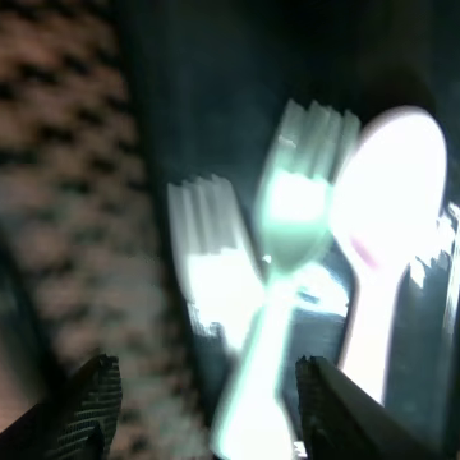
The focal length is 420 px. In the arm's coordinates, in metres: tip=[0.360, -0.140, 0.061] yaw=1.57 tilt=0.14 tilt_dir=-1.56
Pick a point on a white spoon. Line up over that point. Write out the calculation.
White spoon: at (389, 187)
Going straight down, the gripper lands at: (226, 241)
Offset right in the picture ≈ 0.053 m
Offset up in the picture ≈ 0.026 m
Picture right, in the arm's axes = (cos(yaw), sin(yaw)) = (cos(1.57), sin(1.57)) = (0.001, 1.000)
Picture up, in the arm's axes = (-sin(yaw), cos(yaw)) = (-1.000, 0.001)
Move = offset right · picture right + offset up · picture up = 0.053 · (0.001, 1.000) + 0.026 · (-1.000, 0.001) = (-0.026, 0.053) m
Goal = tip + move = (0.360, -0.140) + (-0.026, 0.053) = (0.334, -0.087) m
Distance to move = √((-0.026)² + 0.053²) = 0.059 m
Lined up before the move (within 0.02 m)? 0.059 ≥ 0.02, so no
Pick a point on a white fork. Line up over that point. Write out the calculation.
White fork: at (216, 267)
Going straight down, the gripper lands at: (226, 241)
Offset right in the picture ≈ -0.003 m
Offset up in the picture ≈ -0.013 m
Picture right, in the arm's axes = (cos(yaw), sin(yaw)) = (cos(1.57), sin(1.57)) = (0.001, 1.000)
Picture up, in the arm's axes = (-sin(yaw), cos(yaw)) = (-1.000, 0.001)
Move = offset right · picture right + offset up · picture up = -0.003 · (0.001, 1.000) + (-0.013) · (-1.000, 0.001) = (0.013, -0.003) m
Goal = tip + move = (0.360, -0.140) + (0.013, -0.003) = (0.373, -0.143) m
Distance to move = √(0.013² + (-0.003)²) = 0.013 m
Lined up before the move (within 0.02 m)? 0.013 < 0.02, so yes
